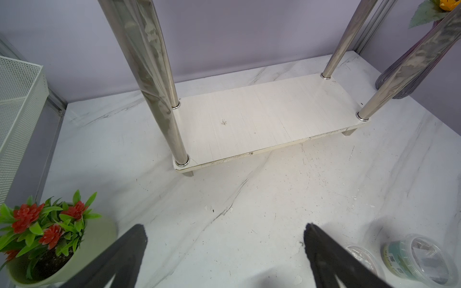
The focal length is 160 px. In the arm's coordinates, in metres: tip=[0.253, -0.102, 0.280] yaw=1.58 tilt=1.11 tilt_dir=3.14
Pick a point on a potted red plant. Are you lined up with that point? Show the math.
Potted red plant: pixel (55, 236)
Spot straight below the gripper: (224, 258)
Offset right in the image ~ -0.230 m
Offset up in the image ~ 0.018 m
Image right, in the arm's axes = (cos(yaw), sin(yaw)) = (cos(1.58), sin(1.58)) = (-0.009, 1.000)
Image up, in the arm's axes = (-sin(yaw), cos(yaw)) = (-1.000, -0.009)
Move = offset right * image right + offset up * image up = -0.230 * (-0.009, 1.000) + 0.018 * (-1.000, -0.009) = (-0.016, -0.230) m
New position = tip + move = (0.253, -0.102) + (-0.016, -0.230) = (0.237, -0.332) m
Distance to move = sqrt((-0.016)**2 + (-0.230)**2) = 0.231 m
Lined up (within 0.02 m)? 0.231 >= 0.02, so no
